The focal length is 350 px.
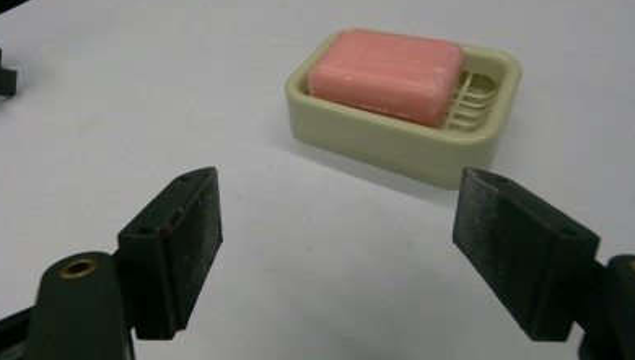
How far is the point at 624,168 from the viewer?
0.609 feet

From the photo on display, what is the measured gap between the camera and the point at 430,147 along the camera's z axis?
176 mm

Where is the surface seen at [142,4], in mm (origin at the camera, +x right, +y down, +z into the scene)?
(-205, -206, 405)

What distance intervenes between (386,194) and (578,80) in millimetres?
155

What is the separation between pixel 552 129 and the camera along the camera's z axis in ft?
0.680

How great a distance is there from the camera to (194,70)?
0.297 m

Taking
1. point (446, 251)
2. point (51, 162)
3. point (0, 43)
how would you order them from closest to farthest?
point (446, 251) → point (51, 162) → point (0, 43)

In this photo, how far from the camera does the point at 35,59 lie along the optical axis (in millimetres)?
351

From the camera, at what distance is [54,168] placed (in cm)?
24.0

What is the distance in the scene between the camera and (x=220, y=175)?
21.6 centimetres

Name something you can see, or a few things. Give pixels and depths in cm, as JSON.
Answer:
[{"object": "cream soap dish", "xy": [420, 142], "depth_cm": 17.7}]

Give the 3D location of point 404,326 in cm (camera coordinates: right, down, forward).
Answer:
(3.6, 6.2, 14.9)

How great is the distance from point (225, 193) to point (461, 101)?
0.149 metres

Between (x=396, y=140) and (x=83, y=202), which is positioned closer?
(x=396, y=140)

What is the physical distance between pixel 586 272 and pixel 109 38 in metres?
0.428

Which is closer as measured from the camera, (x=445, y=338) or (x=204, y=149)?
(x=445, y=338)

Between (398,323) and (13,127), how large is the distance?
32.6cm

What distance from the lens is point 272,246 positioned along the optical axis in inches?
7.11
